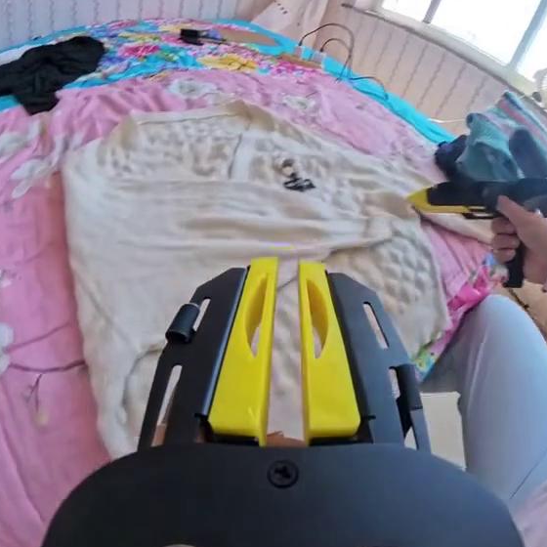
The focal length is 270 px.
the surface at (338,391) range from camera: 6.9cm
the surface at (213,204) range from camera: 37.8cm
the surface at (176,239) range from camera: 33.3cm
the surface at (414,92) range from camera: 139.3cm
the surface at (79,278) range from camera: 28.4cm
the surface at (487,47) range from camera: 98.0cm
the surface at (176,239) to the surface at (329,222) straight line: 22.1cm
